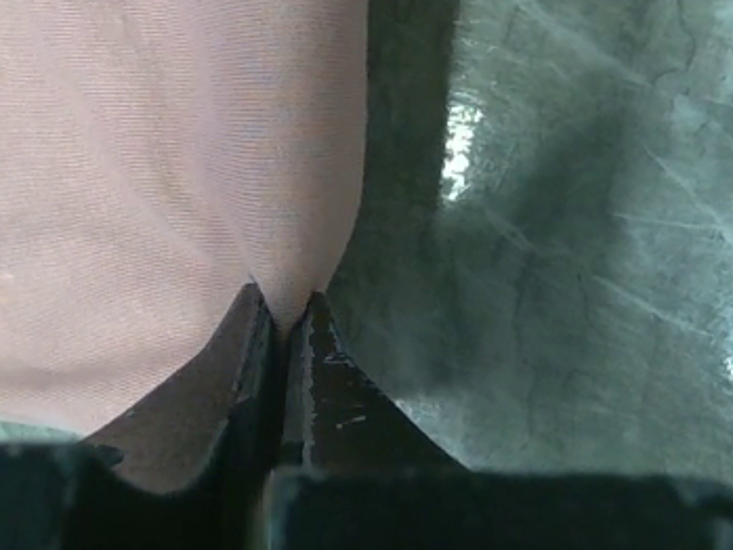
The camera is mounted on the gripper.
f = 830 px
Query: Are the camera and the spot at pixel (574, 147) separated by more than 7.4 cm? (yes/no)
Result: Yes.
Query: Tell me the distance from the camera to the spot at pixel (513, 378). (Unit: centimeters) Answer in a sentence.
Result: The spot at pixel (513, 378) appears at a camera distance of 16.9 cm.
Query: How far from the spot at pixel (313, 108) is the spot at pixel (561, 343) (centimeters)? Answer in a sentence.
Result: Measured point to point, the spot at pixel (561, 343) and the spot at pixel (313, 108) are 6.6 cm apart.
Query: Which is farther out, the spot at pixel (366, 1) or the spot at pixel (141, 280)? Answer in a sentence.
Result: Checking the spot at pixel (366, 1) against the spot at pixel (141, 280), the farther from the camera turns out to be the spot at pixel (141, 280).
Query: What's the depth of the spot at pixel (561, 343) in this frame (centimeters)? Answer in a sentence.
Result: The distance from the camera to the spot at pixel (561, 343) is 16.4 cm.
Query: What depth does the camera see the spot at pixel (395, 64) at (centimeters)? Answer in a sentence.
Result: The camera's distance to the spot at pixel (395, 64) comes out to 16.1 cm.
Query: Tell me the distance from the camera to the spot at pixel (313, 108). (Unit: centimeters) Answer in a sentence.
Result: The spot at pixel (313, 108) lies at roughly 15.2 cm from the camera.
